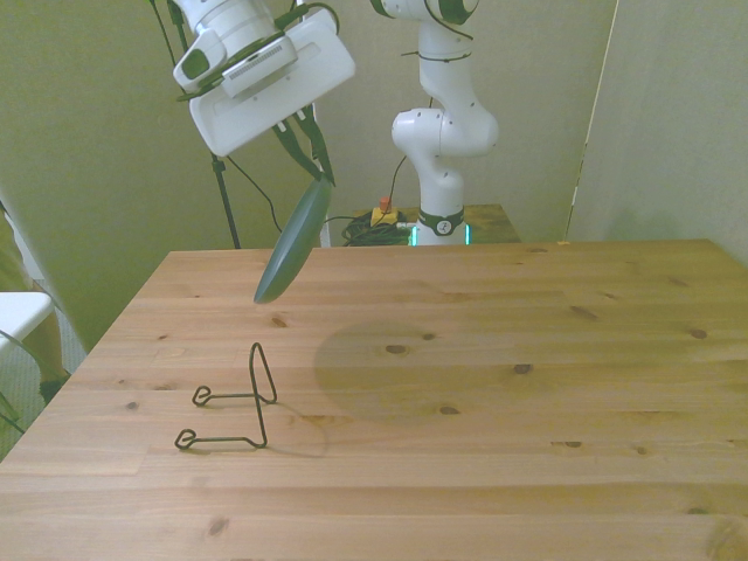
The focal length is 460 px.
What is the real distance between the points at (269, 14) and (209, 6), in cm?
6.5
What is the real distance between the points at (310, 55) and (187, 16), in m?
0.14
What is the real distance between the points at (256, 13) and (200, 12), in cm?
5.7
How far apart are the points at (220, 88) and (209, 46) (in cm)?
4.4
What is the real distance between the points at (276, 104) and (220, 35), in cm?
8.8
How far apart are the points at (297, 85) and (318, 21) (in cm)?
7.3
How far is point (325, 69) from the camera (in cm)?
53.3
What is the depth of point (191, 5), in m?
0.48
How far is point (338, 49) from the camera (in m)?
0.53
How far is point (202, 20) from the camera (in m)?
0.48
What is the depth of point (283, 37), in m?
0.52
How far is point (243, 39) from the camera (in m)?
0.49
